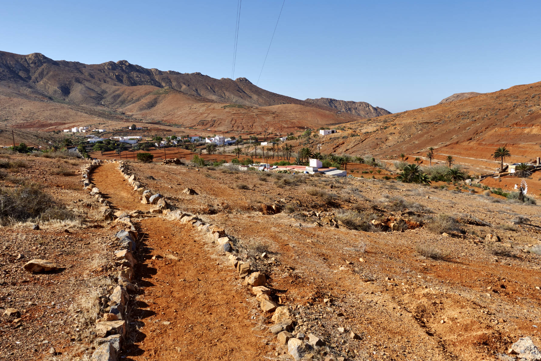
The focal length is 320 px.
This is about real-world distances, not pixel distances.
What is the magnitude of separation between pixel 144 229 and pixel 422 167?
45.9 meters

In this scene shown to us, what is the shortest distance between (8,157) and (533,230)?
25480 millimetres

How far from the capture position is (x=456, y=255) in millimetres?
9020

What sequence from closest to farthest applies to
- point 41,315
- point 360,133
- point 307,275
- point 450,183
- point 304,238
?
point 41,315 < point 307,275 < point 304,238 < point 450,183 < point 360,133

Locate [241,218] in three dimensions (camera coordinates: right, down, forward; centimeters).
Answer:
(-93, 124, 1039)

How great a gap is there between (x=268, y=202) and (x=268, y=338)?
9.36 metres

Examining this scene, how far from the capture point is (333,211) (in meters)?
13.7

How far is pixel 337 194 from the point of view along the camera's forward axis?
54.8 feet

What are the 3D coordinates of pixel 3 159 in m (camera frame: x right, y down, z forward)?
(-12.50, -0.95, 15.20)

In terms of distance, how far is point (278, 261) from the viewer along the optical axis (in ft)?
22.5

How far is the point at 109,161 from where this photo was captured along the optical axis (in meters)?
24.9

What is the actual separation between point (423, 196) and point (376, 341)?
17.8 metres

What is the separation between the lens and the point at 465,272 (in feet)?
24.6

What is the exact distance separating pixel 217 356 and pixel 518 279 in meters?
7.15

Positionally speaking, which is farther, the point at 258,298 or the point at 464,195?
the point at 464,195

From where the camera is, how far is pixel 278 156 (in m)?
65.0

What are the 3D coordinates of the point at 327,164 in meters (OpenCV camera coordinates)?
(8.33, -2.37, 47.42)

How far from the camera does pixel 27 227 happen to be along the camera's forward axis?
6.96m

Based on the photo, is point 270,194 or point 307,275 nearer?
point 307,275

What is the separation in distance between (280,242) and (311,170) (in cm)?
2730

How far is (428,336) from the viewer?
446 centimetres

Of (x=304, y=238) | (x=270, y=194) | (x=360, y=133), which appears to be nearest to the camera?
(x=304, y=238)
